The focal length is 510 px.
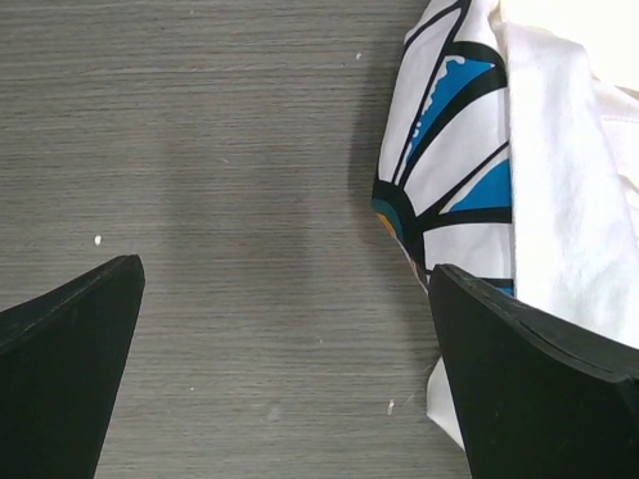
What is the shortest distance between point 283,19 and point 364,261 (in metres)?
0.138

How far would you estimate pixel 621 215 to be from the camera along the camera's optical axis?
0.180 metres

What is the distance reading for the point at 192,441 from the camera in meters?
0.282

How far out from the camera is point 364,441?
0.288 meters

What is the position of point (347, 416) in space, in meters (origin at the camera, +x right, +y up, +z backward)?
(0.015, -0.099, -0.286)

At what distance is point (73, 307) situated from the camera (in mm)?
103

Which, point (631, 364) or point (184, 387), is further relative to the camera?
point (184, 387)

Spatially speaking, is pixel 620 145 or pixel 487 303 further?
pixel 620 145

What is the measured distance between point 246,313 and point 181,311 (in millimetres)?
35

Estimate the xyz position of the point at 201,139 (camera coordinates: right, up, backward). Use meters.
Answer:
(-0.064, 0.054, -0.267)

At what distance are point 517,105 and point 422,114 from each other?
0.042 metres

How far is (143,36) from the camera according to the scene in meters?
0.259

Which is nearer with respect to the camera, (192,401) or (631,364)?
(631,364)

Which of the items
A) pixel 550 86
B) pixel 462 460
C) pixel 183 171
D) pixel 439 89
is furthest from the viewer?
pixel 462 460

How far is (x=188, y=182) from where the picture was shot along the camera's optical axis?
0.268m

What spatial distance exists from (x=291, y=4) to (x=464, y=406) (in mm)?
222

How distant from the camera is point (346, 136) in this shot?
272mm

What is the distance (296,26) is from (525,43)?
0.122 meters

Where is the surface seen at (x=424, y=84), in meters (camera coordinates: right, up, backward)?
(0.046, 0.068, -0.218)

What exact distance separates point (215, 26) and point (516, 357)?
23.3 cm

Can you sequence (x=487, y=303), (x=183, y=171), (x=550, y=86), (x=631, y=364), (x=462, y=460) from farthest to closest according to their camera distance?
(x=462, y=460)
(x=183, y=171)
(x=550, y=86)
(x=487, y=303)
(x=631, y=364)

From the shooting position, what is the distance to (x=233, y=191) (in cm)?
27.0

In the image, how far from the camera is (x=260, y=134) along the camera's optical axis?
0.269 metres
